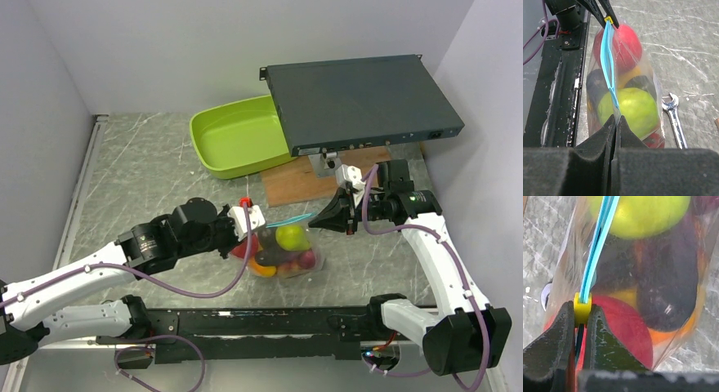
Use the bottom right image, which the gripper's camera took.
[INFO] the yellow slider at pixel column 582, row 309 z-depth (cm): 13
[INFO] Euclidean the yellow slider at pixel column 582, row 309–the spot at column 628, row 239 (cm): 7
[INFO] depth to the dark eggplant at pixel column 671, row 284 (cm): 20
[INFO] sensor-to-spot at column 545, row 250 distance (cm): 39
[INFO] camera proximity the spot at column 629, row 302 vs the spot at column 601, row 346: spot at column 601, row 346
[INFO] distance from the spot at column 664, row 273 to the spot at column 545, row 250 (cm): 24
[INFO] camera depth of the spot at column 528, row 245 (cm): 40
[INFO] the spot at column 598, row 346 depth from viewpoint (cm): 9
